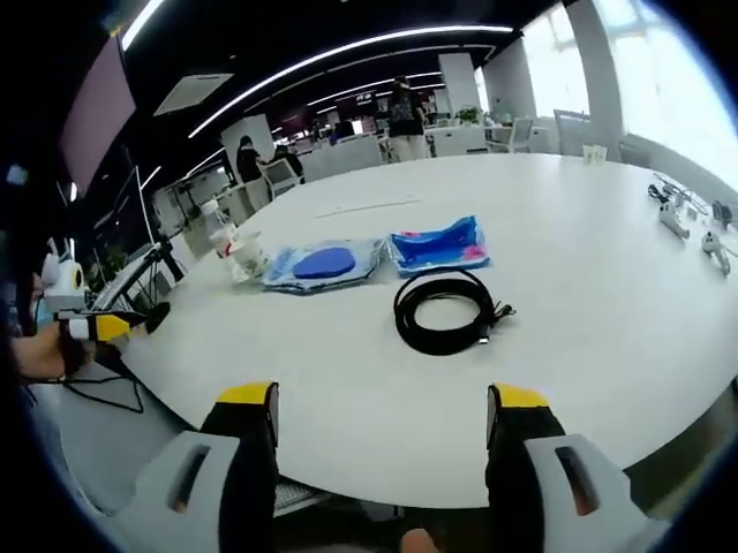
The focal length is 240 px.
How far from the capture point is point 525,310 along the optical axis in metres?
0.230

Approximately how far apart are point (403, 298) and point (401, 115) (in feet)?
8.847

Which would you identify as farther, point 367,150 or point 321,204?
point 367,150

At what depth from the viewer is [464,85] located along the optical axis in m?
3.817

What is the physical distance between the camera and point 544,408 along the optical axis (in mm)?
72

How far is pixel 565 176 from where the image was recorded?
547mm

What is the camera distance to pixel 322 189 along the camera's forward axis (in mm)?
938

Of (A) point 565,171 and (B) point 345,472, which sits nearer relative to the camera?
(B) point 345,472

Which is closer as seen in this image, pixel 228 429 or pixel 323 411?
pixel 228 429

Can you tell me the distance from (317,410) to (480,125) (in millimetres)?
3738

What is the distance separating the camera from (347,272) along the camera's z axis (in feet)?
1.198

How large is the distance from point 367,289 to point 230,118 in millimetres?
6146

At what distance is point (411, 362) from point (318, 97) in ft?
19.442

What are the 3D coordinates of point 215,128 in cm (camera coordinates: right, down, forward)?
(-381.1, -352.4, 380.4)

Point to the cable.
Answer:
[447, 309]

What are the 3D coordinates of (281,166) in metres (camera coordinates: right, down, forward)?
(-1.258, -1.468, 2.692)

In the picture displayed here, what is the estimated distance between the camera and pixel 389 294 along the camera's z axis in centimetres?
30.8

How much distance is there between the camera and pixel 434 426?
0.164 m
